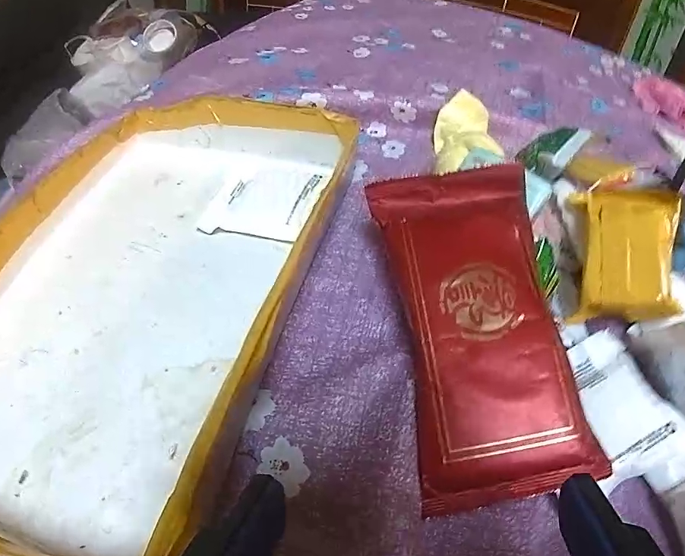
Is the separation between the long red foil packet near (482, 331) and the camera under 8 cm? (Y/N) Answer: N
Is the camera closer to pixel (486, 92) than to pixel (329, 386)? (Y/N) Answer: N
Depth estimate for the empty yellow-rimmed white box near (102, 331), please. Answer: 21.5 cm
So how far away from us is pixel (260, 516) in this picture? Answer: 9.3 cm
